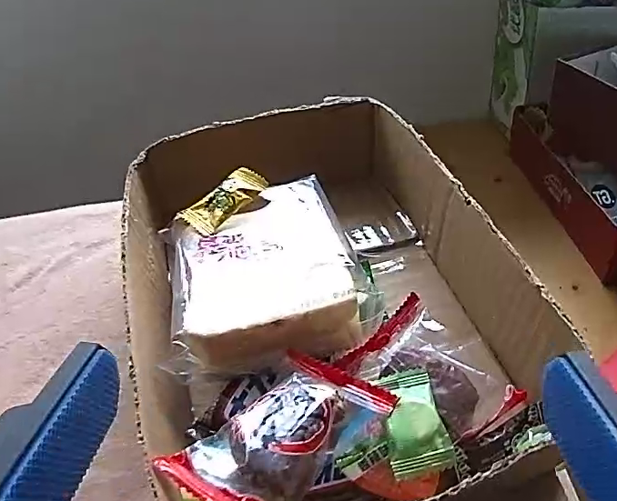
the spot at (278,5) camera distance = 28.9 inches
the spot at (267,321) to the spot at (27,85) dist = 27.5 inches
range the spot at (520,292) to the spot at (187,399) = 6.5 inches
the spot at (267,321) distance from lens = 9.5 inches
the spot at (249,480)-the spot at (27,85) closer to camera = the spot at (249,480)
